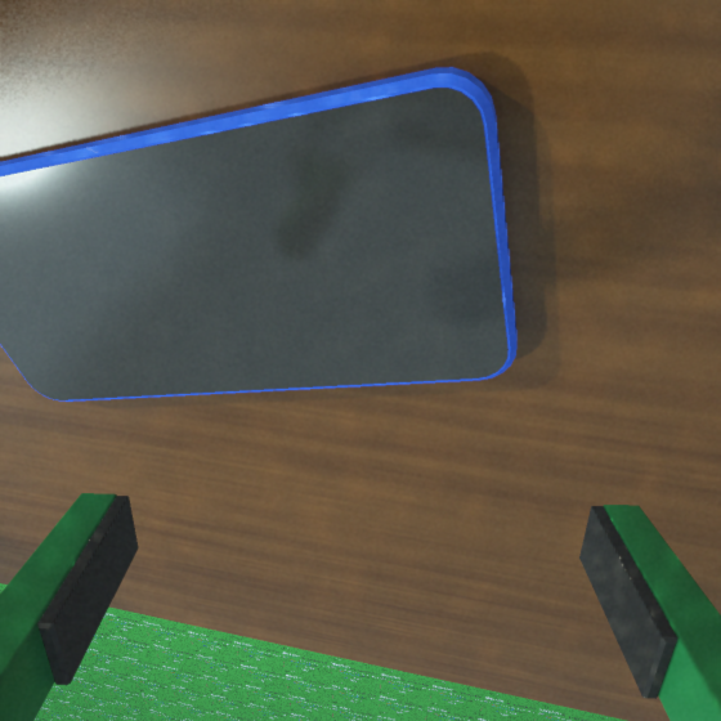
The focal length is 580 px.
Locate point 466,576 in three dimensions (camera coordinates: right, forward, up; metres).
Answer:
(0.038, 0.210, -0.078)

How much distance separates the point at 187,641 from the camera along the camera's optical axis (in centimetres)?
223.6

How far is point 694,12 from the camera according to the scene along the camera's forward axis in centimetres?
9.8

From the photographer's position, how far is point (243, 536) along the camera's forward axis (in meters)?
0.22

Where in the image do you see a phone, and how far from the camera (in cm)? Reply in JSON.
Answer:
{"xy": [265, 249], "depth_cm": 13.3}

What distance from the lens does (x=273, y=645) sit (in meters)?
2.10

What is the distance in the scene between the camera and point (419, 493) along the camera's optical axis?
0.19 metres

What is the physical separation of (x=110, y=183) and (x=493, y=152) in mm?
84

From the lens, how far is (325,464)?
18.8 cm

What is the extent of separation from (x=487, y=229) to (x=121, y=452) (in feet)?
0.50

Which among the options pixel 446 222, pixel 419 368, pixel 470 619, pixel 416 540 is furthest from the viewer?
pixel 470 619

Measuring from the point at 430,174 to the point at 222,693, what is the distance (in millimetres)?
2847

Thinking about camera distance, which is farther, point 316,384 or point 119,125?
point 316,384

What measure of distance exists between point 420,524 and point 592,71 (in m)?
0.14

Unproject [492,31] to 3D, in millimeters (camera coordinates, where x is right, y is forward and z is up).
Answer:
(24, 105, 60)

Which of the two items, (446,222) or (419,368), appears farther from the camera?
(419,368)

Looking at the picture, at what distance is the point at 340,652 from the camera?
26.7cm

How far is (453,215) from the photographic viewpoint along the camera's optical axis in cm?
11.9
